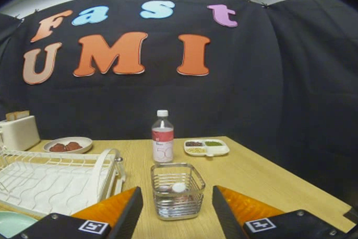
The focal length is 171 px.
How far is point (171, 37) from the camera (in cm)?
67.9
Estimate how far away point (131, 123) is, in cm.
74.9
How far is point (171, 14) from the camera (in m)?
0.645
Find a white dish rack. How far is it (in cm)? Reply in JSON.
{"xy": [39, 180], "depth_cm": 31.4}
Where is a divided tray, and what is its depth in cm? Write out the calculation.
Position in the image: (206, 146)
Endpoints: (183, 148), (229, 148)
Apparent size = 229 - 183 = 46 px
Real size ≈ 16.2 cm
Distance = focal length · real size / apparent size = 171 · 16.2 / 46 = 60.2 cm
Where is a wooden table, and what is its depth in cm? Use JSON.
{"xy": [277, 187], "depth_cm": 32.7}
